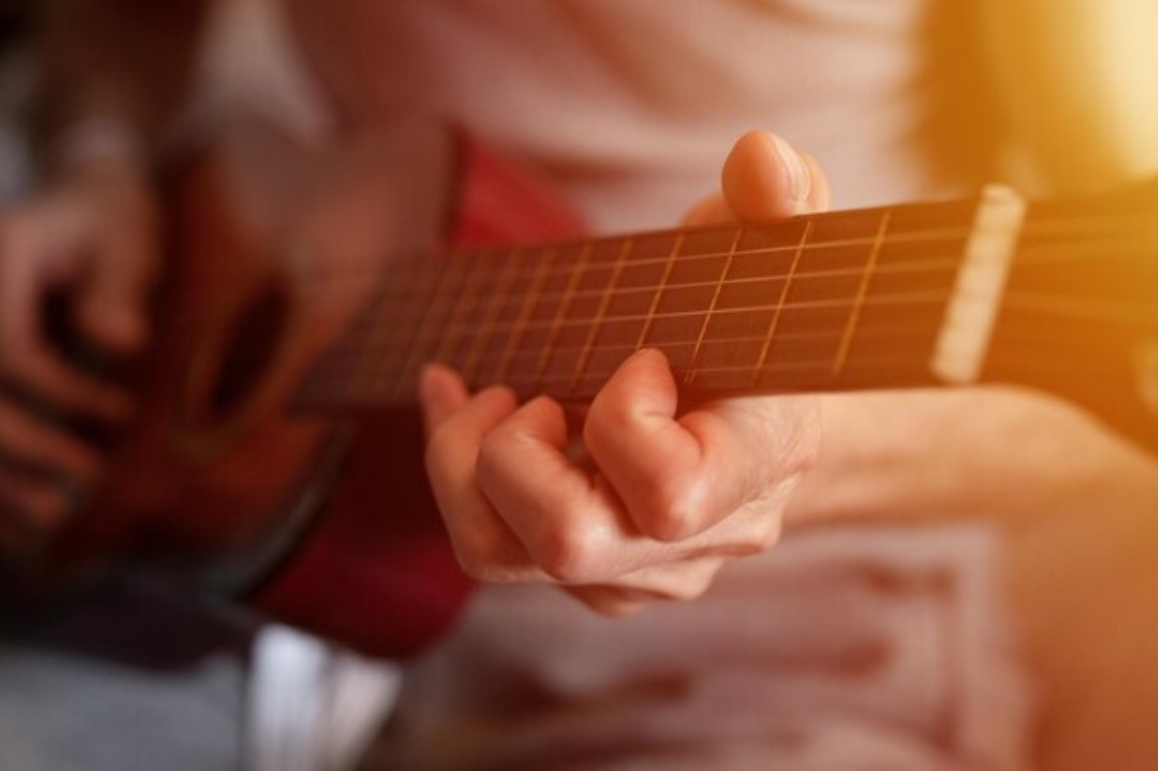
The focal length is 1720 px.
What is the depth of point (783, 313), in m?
0.54
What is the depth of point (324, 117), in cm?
104.8
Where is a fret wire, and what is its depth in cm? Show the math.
Location: (783, 300)
Endpoints: (753, 383), (811, 220)
Apparent size = √((811 - 753)² + (383 - 220)²) = 173 px
Physical size ≈ 5.4 cm
Distance from the camera = focal length · physical size / apparent size = 1720 · 5.4 / 173 = 53.7 cm
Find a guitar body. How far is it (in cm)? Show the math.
Location: (252, 367)
Endpoints: (252, 596), (348, 145)
Apparent size = √((348 - 252)² + (596 - 145)²) = 461 px
Physical size ≈ 22.4 cm
Distance from the camera = focal length · physical size / apparent size = 1720 · 22.4 / 461 = 83.6 cm
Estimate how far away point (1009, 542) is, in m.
0.89
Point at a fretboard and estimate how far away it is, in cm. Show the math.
Location: (670, 307)
Endpoints: (309, 374), (953, 280)
Apparent size = √((953 - 309)² + (374 - 280)²) = 651 px
Physical size ≈ 21.5 cm
Distance from the camera = focal length · physical size / apparent size = 1720 · 21.5 / 651 = 56.8 cm
